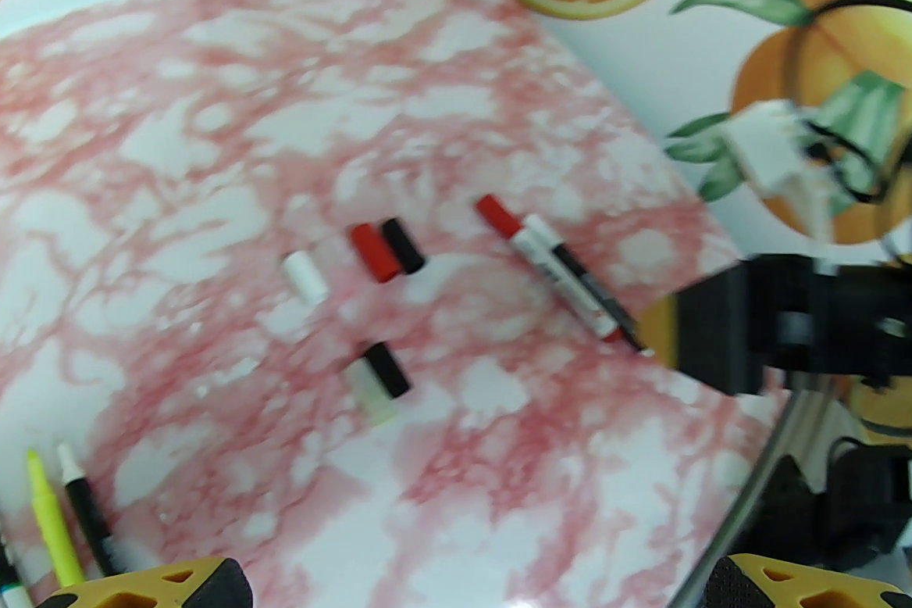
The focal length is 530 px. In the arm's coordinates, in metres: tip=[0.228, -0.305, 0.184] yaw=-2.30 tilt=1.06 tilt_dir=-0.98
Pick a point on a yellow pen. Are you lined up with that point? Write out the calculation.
Yellow pen: pixel (53, 528)
Spot straight below the gripper: (302, 595)
Error right in the image ≈ -0.130 m
Error up in the image ≈ 0.004 m
Image right, in the arm's axes = (cos(yaw), sin(yaw)) = (cos(-2.30), sin(-2.30)) = (-0.666, -0.746)
Image up, in the arm's axes = (-sin(yaw), cos(yaw)) = (0.746, -0.666)
Move = error right * image right + error up * image up = -0.130 * (-0.666, -0.746) + 0.004 * (0.746, -0.666) = (0.090, 0.094) m
Goal = tip + move = (0.228, -0.305) + (0.090, 0.094) = (0.318, -0.211) m
Distance to move = sqrt(0.090^2 + 0.094^2) = 0.130 m
Lined up (within 0.02 m)? 0.130 >= 0.02, so no
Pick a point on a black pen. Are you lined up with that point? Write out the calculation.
Black pen: pixel (87, 512)
Spot straight below the gripper: (302, 595)
Error right in the image ≈ -0.112 m
Error up in the image ≈ 0.018 m
Image right, in the arm's axes = (cos(yaw), sin(yaw)) = (cos(-2.30), sin(-2.30)) = (-0.666, -0.746)
Image up, in the arm's axes = (-sin(yaw), cos(yaw)) = (0.746, -0.666)
Move = error right * image right + error up * image up = -0.112 * (-0.666, -0.746) + 0.018 * (0.746, -0.666) = (0.088, 0.072) m
Goal = tip + move = (0.228, -0.305) + (0.088, 0.072) = (0.316, -0.233) m
Distance to move = sqrt(0.088^2 + 0.072^2) = 0.114 m
Lined up (within 0.02 m)? 0.114 >= 0.02, so no
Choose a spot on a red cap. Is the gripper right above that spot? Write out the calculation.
Red cap: pixel (507, 226)
Spot straight below the gripper: (302, 595)
Error right in the image ≈ 0.115 m
Error up in the image ≈ 0.257 m
Image right, in the arm's axes = (cos(yaw), sin(yaw)) = (cos(-2.30), sin(-2.30)) = (-0.666, -0.746)
Image up, in the arm's axes = (-sin(yaw), cos(yaw)) = (0.746, -0.666)
Move = error right * image right + error up * image up = 0.115 * (-0.666, -0.746) + 0.257 * (0.746, -0.666) = (0.115, -0.257) m
Goal = tip + move = (0.228, -0.305) + (0.115, -0.257) = (0.343, -0.562) m
Distance to move = sqrt(0.115^2 + (-0.257)^2) = 0.282 m
Lined up (within 0.02 m)? 0.282 >= 0.02, so no
